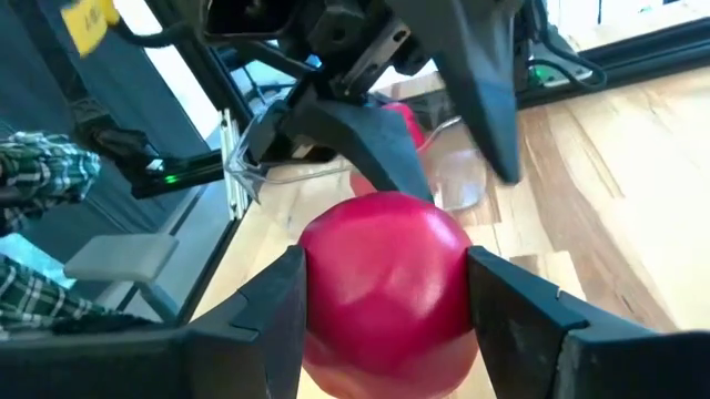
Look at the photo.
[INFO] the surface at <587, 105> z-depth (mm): 402
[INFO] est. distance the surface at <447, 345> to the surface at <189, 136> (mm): 2279
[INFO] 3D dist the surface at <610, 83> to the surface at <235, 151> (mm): 431
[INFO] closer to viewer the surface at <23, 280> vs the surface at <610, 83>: surface at <610, 83>
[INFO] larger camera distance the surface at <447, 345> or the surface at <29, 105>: surface at <29, 105>
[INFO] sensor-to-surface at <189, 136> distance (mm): 2089
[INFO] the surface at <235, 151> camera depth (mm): 400
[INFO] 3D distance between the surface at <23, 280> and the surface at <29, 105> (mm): 1096
